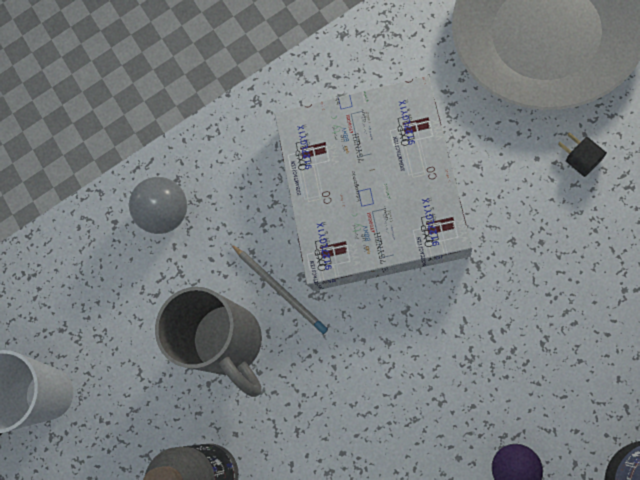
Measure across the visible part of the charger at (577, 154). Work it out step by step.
True size ≈ 2.9 cm
Edges: (569, 164), (590, 139)
Apparent size = sqrt((590 - 569)^2 + (164 - 139)^2) = 33 px
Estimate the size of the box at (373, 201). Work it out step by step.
True size ≈ 17.9 cm
Edges: (347, 95), (391, 273)
Apparent size = sqrt((391 - 347)^2 + (273 - 95)^2) = 183 px
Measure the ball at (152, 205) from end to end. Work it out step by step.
True size ≈ 5.4 cm
Edges: (129, 205), (186, 205)
Apparent size = 186 - 129 = 57 px
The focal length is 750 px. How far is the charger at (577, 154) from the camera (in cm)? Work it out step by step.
Distance = focal length * true size / apparent size = 750 * 2.9 / 33 = 65.9 cm
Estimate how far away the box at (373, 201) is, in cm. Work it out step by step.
Distance = focal length * true size / apparent size = 750 * 17.9 / 183 = 73.4 cm
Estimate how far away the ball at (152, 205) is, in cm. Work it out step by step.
Distance = focal length * true size / apparent size = 750 * 5.4 / 57 = 71.1 cm
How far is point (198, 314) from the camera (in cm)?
71.1
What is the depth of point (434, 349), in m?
0.69
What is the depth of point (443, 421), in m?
0.68
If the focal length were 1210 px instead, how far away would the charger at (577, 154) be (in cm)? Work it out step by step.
Distance = focal length * true size / apparent size = 1210 * 2.9 / 33 = 106.3 cm
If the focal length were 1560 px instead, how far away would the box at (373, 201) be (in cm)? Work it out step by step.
Distance = focal length * true size / apparent size = 1560 * 17.9 / 183 = 152.6 cm
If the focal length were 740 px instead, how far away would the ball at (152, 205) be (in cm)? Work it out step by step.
Distance = focal length * true size / apparent size = 740 * 5.4 / 57 = 70.1 cm
